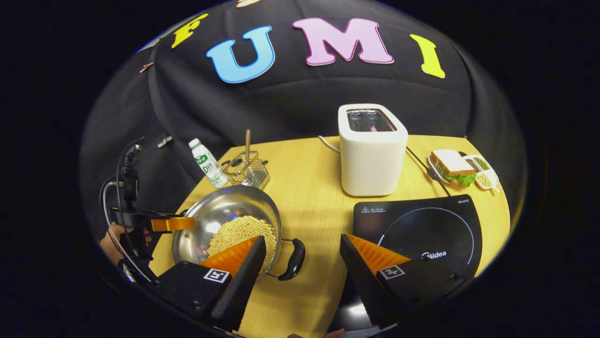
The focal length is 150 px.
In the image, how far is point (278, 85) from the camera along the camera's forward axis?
546 mm

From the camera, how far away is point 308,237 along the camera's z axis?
0.919 feet

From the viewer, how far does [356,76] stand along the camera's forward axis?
0.473 meters

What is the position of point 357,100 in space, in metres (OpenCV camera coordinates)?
(0.242, -0.345, 0.551)

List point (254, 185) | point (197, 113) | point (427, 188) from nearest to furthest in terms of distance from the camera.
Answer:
point (427, 188) → point (254, 185) → point (197, 113)

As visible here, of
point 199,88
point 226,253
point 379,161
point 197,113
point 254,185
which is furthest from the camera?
point 197,113

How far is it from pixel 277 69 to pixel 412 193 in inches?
26.81

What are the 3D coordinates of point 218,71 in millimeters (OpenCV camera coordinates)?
(-365, -507, 454)

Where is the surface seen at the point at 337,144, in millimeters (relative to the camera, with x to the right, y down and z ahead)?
(134, -111, 530)

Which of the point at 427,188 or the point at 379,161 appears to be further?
the point at 427,188

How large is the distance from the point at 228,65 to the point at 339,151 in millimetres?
626

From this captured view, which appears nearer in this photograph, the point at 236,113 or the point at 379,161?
the point at 379,161

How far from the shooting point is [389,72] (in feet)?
1.373

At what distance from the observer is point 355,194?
31.9 cm

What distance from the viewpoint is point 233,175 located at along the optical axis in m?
0.348

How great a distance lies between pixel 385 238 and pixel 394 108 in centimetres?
62.7

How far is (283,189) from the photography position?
414mm

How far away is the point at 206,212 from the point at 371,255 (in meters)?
0.372

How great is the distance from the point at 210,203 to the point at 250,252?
29.0 cm

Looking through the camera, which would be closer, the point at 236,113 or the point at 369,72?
the point at 369,72

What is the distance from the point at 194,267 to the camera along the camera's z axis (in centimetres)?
5.9

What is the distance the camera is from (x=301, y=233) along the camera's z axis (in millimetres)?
292

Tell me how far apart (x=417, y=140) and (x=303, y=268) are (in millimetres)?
581
